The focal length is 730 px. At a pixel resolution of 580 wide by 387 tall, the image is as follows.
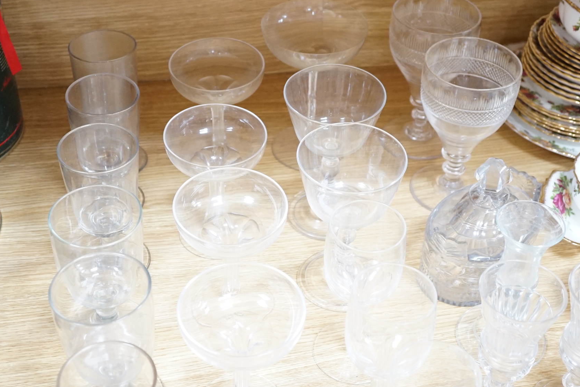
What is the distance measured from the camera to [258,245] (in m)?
0.72

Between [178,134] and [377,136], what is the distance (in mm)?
247

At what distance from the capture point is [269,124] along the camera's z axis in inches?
42.4

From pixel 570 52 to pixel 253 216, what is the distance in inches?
19.7

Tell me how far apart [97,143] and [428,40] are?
0.47 metres

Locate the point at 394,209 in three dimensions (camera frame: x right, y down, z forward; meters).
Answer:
(0.11, 0.02, 0.80)

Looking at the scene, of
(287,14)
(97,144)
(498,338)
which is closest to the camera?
(498,338)

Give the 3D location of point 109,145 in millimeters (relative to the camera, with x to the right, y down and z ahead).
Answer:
(-216, -57, 873)

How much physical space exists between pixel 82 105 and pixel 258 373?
1.35 ft

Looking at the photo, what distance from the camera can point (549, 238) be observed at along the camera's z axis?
79cm

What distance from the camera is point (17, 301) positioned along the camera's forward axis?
84 cm

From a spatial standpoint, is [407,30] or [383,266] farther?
[407,30]

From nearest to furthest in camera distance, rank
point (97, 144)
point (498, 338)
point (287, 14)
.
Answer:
point (498, 338), point (97, 144), point (287, 14)

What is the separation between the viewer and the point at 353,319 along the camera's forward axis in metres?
0.70

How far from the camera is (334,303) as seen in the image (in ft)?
2.80

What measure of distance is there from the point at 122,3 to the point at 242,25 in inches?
7.0

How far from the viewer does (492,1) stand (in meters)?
1.14

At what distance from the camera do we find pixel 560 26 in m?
1.04

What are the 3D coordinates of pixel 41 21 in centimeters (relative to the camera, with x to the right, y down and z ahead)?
(-35, -24, 103)

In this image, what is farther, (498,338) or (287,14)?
(287,14)

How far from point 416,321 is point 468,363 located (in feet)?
0.20

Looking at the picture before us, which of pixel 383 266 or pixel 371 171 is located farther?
pixel 371 171

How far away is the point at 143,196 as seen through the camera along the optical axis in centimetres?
96
